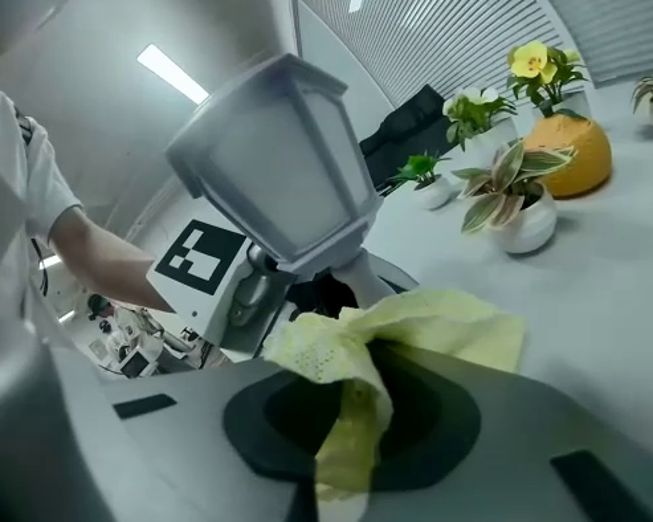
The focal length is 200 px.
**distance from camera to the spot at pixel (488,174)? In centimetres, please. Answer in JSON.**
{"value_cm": 11.3}

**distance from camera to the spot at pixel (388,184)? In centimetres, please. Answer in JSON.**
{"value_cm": 102.9}

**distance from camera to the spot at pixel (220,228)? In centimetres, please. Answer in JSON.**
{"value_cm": 14.7}

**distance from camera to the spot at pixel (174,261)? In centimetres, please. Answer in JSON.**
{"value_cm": 12.8}

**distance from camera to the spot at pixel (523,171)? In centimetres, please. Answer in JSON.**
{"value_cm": 8.1}

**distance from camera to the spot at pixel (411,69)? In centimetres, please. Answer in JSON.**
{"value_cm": 69.2}

